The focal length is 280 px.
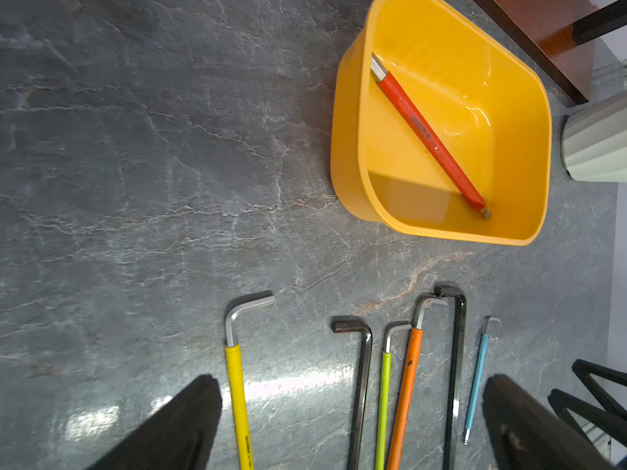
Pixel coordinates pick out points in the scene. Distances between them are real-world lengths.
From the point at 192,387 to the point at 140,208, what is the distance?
4.82 inches

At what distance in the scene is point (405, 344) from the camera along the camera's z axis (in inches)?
10.70

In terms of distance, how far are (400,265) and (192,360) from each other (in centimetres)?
18.7

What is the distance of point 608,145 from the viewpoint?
1.113 ft

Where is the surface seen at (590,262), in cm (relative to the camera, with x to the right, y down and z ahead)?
(52.1, 4.8, 46.2)

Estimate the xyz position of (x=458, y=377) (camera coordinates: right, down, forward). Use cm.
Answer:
(16.5, 15.2, 29.8)

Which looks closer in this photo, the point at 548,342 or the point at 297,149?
the point at 297,149

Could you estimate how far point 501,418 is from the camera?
0.08 m

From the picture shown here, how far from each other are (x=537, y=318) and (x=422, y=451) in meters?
0.26

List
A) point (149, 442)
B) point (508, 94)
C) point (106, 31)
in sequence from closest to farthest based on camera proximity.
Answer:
point (149, 442) → point (106, 31) → point (508, 94)

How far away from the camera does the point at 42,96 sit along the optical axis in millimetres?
161

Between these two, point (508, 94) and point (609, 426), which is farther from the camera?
point (508, 94)

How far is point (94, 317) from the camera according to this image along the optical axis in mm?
173

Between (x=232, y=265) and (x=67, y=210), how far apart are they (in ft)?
0.30

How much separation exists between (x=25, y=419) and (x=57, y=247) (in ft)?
0.28

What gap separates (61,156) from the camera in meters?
0.17

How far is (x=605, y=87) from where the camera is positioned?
1.549 ft

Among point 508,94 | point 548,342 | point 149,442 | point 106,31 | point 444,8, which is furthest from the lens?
point 548,342

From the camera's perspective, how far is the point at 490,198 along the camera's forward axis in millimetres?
307

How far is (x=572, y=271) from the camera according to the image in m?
0.43

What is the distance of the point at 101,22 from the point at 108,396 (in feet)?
0.65

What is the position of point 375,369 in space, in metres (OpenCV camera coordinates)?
(0.060, 0.119, 0.258)

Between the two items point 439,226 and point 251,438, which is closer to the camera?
point 251,438
